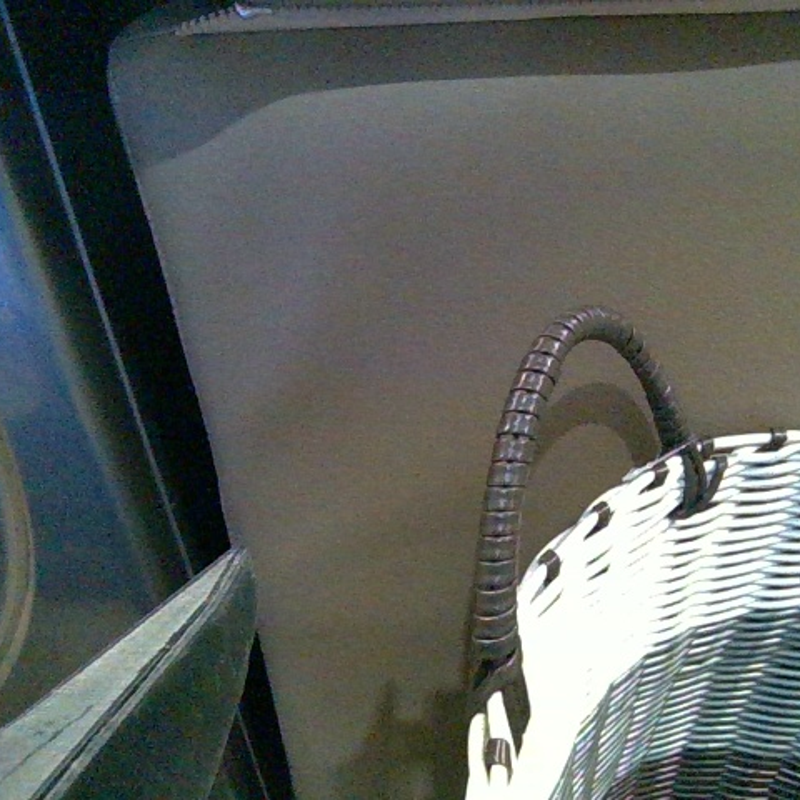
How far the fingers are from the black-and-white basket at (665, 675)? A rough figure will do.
12 in
